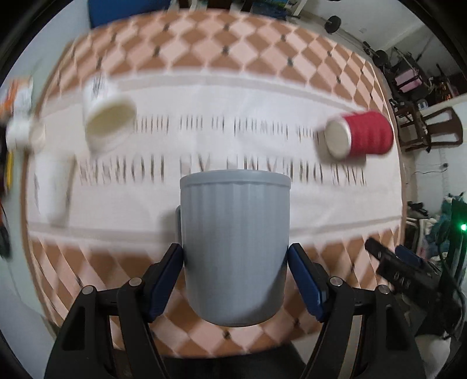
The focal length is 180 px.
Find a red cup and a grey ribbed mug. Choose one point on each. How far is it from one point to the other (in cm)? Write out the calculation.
Red cup: pixel (357, 134), depth: about 19.8 cm
Grey ribbed mug: pixel (234, 213), depth: about 8.3 cm
Offset across the image: about 19.8 cm
Depth offset = 19.8 - 8.3 = 11.5 cm
Straight-line distance = sqrt(offset across the image^2 + depth offset^2) = sqrt(19.8^2 + 11.5^2) = 22.9 cm
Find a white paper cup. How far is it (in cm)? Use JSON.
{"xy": [109, 111], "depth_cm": 14.7}
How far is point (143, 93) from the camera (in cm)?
20.7
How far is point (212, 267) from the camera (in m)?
0.086
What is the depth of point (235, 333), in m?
0.225
